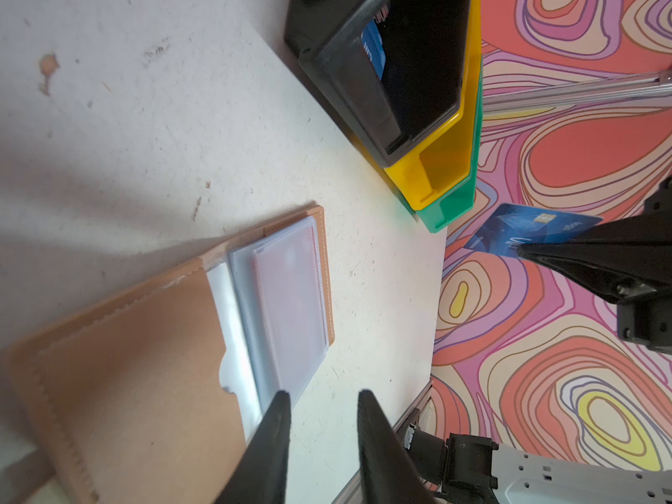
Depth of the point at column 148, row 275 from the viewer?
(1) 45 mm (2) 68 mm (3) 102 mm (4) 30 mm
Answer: (3) 102 mm
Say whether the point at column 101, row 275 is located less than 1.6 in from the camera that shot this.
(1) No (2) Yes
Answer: (1) No
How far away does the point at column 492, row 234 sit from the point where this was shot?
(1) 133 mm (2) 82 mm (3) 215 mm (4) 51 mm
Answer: (3) 215 mm
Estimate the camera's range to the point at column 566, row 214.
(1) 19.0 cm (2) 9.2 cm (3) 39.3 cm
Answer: (1) 19.0 cm
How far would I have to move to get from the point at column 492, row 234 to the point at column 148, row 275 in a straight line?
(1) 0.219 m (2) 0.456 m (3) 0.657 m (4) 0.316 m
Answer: (1) 0.219 m
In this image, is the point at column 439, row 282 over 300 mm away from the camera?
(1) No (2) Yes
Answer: (2) Yes
